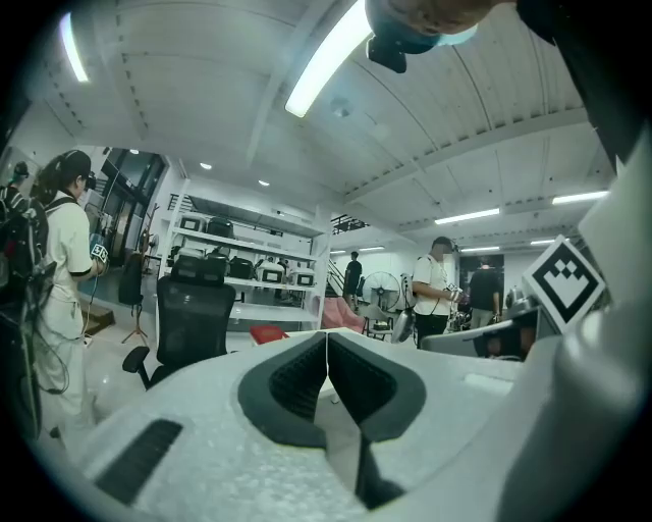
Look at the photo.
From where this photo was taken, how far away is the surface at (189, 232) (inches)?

It's 50.9 inches away.

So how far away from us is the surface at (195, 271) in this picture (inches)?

Maybe 32.7 inches.

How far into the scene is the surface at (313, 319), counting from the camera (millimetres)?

The surface at (313, 319) sits about 2052 millimetres away.

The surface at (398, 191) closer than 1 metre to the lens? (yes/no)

no

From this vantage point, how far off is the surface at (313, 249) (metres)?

Close to 2.706 metres.

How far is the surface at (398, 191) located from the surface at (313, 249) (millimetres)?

That's roughly 1949 millimetres.

